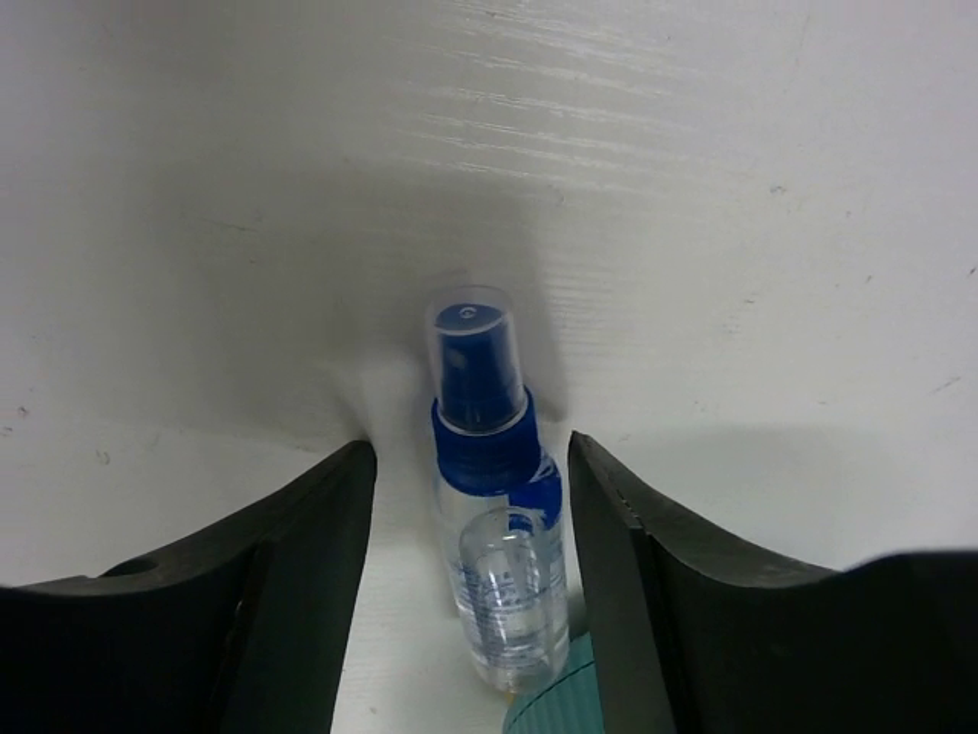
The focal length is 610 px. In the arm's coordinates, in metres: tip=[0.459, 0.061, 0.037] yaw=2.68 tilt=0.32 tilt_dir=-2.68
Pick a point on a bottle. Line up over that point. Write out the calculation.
Bottle: at (497, 485)
Going straight down, the gripper lands at: (470, 449)
Error right in the image ≈ 0.003 m
Error up in the image ≈ 0.003 m
Image right, in the arm's axes = (cos(yaw), sin(yaw)) = (cos(2.68), sin(2.68)) = (-0.895, 0.445)
Image up, in the arm's axes = (-sin(yaw), cos(yaw)) = (-0.445, -0.895)
Move = error right × image right + error up × image up = 0.003 × (-0.895, 0.445) + 0.003 × (-0.445, -0.895) = (-0.004, -0.001) m
Target = tip + move = (0.459, 0.061) + (-0.004, -0.001) = (0.455, 0.060) m
Length of the move = √((-0.004)² + (-0.001)²) = 0.004 m
Lined up before the move (within 0.02 m)? 0.004 < 0.02, so yes
